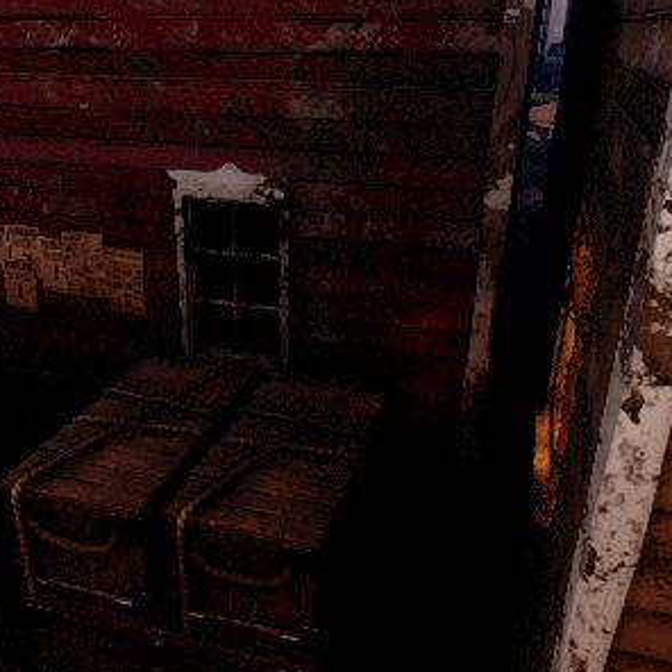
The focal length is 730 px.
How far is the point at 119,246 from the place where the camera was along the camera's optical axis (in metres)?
6.00

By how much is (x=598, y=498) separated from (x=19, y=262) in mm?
5402

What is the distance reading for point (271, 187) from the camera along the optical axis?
5.45 m

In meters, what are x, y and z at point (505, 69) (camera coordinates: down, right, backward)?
(-1.70, 1.06, -4.78)

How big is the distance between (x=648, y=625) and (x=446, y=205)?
323 centimetres

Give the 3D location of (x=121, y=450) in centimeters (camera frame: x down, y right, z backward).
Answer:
(77, -145, -476)

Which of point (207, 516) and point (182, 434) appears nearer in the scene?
point (207, 516)

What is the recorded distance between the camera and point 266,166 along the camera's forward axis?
5.43 metres

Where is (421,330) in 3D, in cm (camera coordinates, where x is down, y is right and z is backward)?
(-3, 63, -562)

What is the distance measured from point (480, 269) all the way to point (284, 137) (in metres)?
1.70

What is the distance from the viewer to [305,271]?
18.6 feet

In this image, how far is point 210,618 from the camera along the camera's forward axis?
4436mm

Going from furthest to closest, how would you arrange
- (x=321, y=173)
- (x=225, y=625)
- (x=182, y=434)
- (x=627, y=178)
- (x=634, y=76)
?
(x=321, y=173)
(x=182, y=434)
(x=225, y=625)
(x=634, y=76)
(x=627, y=178)

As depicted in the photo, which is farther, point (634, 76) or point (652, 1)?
point (634, 76)

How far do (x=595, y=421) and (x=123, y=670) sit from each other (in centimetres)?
364

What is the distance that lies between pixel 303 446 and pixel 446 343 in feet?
4.84

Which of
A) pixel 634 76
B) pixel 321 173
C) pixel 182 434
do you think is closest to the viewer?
pixel 634 76

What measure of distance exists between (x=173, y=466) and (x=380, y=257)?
216 centimetres

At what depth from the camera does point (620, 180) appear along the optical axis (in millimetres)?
3138

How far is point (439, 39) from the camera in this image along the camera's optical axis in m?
4.83

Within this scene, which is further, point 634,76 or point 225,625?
point 225,625

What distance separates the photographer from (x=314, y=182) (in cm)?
539

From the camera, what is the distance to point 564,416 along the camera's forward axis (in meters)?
3.88
